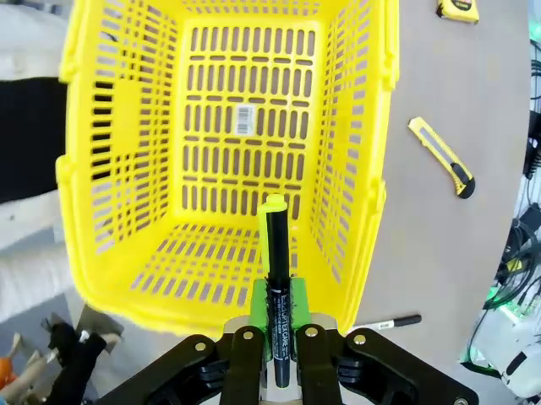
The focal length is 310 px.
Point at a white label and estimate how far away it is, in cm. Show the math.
Pixel: (245, 111)
Edge pixels: (244, 135), (246, 105)
Apparent size = √((246 - 244)² + (135 - 105)²) = 30 px
Real size ≈ 3.9 cm
Distance = focal length · real size / apparent size = 310 · 3.9 / 30 = 40.3 cm
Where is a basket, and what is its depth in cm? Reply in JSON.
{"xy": [211, 105], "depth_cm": 37.5}
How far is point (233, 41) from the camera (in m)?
0.356
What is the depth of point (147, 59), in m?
0.297
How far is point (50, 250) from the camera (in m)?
0.384
